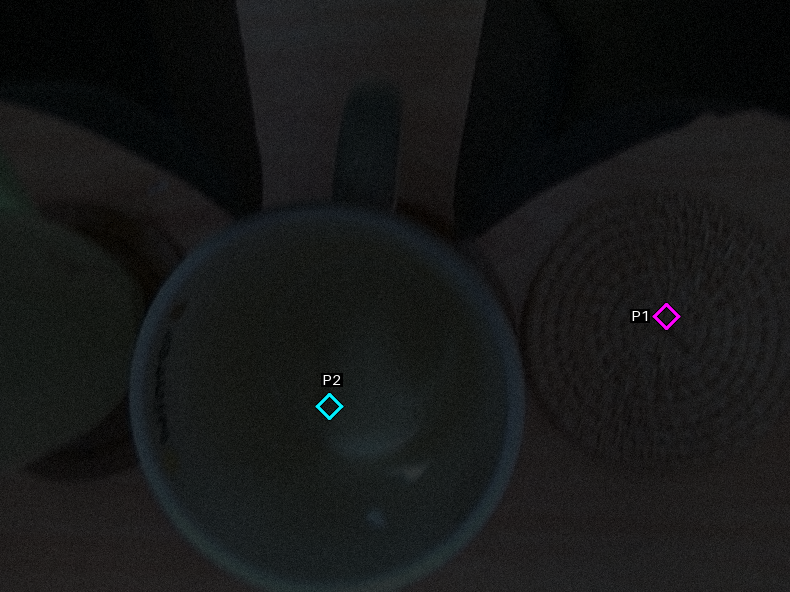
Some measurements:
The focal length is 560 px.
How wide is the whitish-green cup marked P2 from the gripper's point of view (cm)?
8.0 cm
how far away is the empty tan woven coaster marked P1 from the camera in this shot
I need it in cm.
19.9 cm
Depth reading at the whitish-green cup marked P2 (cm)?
19.5 cm
